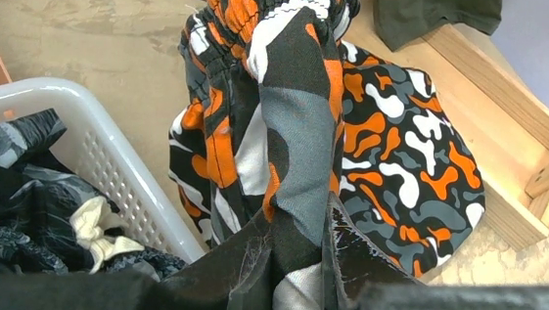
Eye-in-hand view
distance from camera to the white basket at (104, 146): 337mm
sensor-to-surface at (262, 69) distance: 106mm
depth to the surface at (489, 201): 510mm
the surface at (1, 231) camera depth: 256mm
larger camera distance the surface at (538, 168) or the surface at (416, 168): the surface at (538, 168)
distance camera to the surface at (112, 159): 334mm
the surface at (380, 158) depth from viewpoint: 508mm
